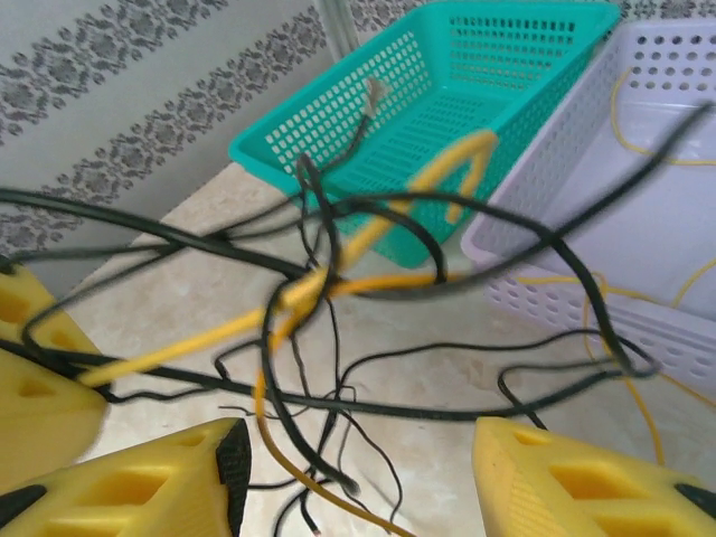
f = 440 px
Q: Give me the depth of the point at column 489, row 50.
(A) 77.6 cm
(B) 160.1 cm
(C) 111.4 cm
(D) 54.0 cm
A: (D)
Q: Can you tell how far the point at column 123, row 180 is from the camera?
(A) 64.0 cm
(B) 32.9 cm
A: (A)
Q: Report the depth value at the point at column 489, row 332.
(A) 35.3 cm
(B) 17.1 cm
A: (A)
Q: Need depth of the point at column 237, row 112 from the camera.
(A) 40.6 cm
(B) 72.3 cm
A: (B)
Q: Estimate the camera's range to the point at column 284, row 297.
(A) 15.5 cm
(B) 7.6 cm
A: (B)
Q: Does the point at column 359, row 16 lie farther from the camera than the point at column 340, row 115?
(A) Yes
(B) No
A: (A)
